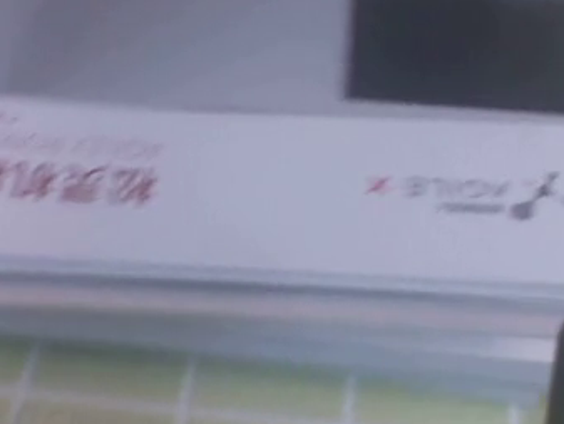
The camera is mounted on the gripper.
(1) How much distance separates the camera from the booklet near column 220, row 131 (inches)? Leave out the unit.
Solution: 10.7
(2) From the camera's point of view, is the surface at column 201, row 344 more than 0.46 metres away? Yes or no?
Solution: No.
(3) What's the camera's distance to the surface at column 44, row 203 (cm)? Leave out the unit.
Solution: 25.7
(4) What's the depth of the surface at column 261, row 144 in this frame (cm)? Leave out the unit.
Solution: 27.1
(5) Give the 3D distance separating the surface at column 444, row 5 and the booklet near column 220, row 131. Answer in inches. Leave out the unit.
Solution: 3.2
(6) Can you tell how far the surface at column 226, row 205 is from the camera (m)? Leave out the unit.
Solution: 0.259
